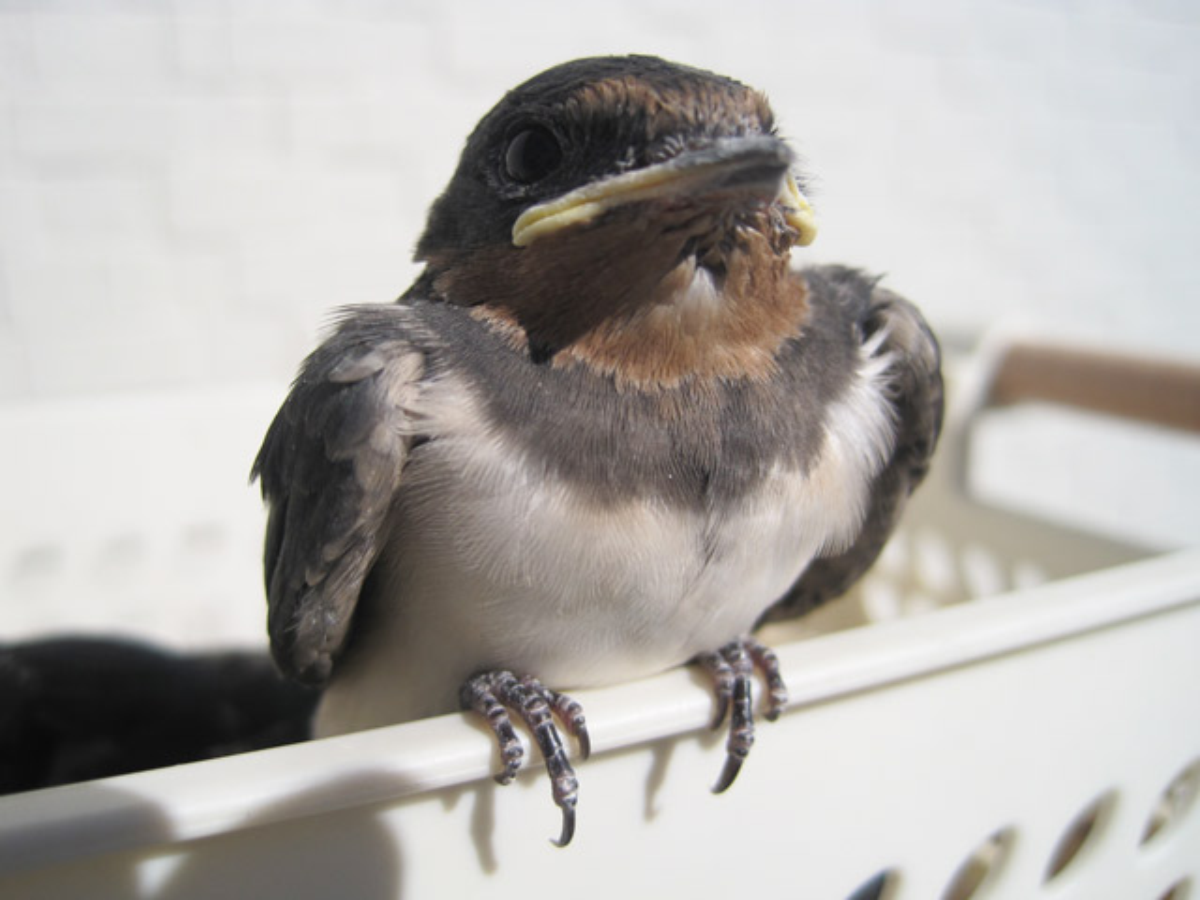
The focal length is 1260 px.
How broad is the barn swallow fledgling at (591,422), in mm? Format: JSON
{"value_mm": 68}
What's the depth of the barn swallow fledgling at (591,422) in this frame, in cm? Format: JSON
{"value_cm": 11.4}
